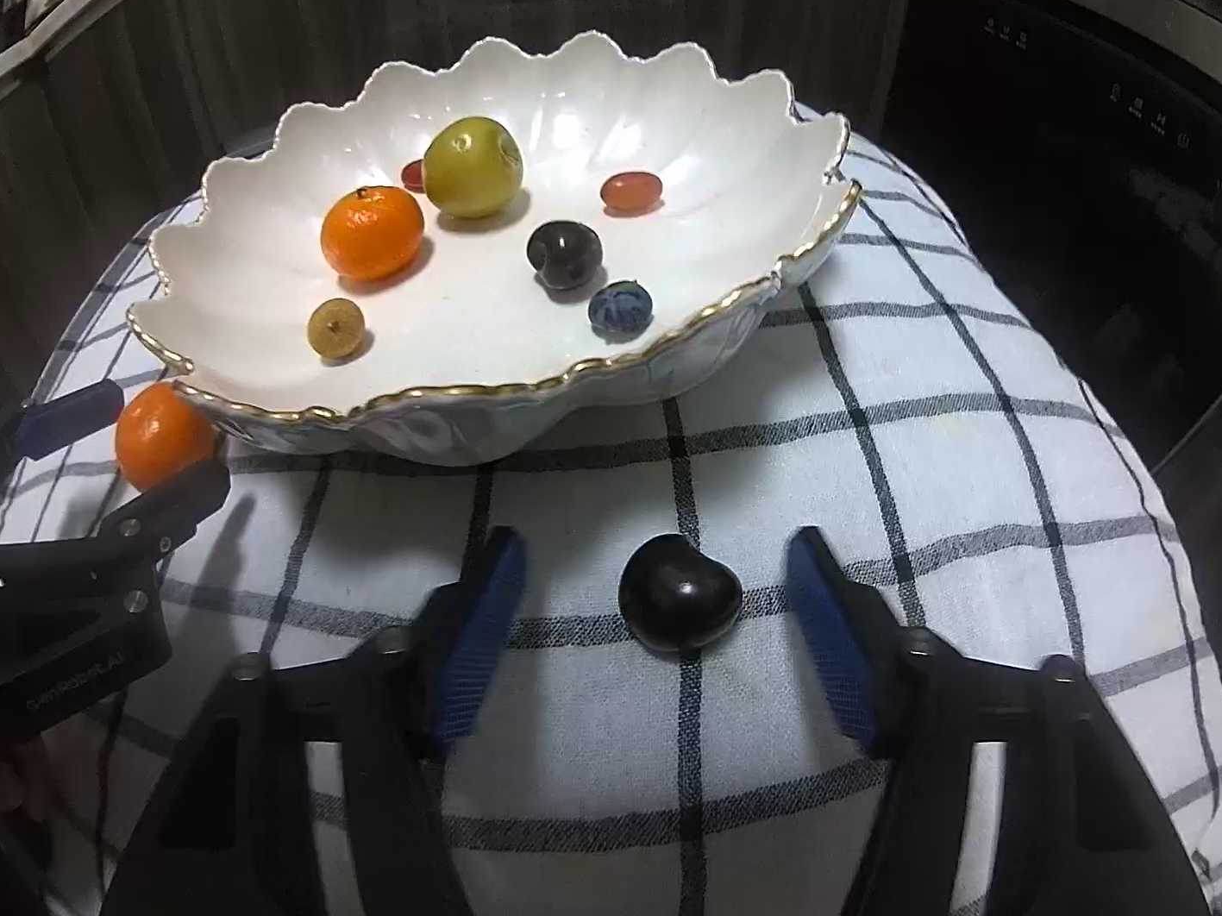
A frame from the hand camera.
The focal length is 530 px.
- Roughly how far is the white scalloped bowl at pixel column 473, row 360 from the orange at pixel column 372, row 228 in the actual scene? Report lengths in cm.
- I get 7.6 centimeters.
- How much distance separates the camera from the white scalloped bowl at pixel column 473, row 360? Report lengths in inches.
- Maybe 6.9 inches.
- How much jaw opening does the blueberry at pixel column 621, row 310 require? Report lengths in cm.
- About 2.2 centimeters across.
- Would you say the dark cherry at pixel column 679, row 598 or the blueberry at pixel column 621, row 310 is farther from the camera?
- The blueberry is more distant.
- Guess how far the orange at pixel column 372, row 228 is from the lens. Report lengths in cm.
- About 18.5 centimeters.
